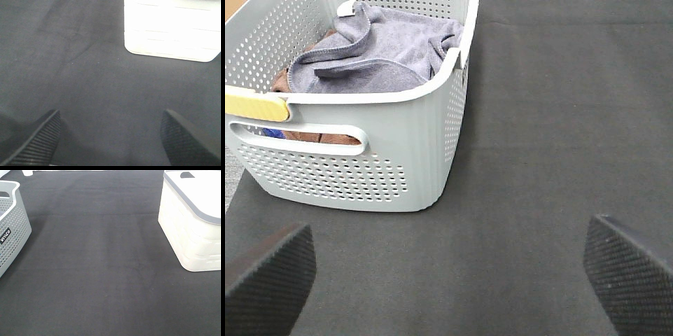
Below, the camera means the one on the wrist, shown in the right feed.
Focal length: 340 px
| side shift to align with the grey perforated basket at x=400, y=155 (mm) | left 40 |
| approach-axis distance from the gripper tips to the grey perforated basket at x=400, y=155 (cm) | 19.6 |
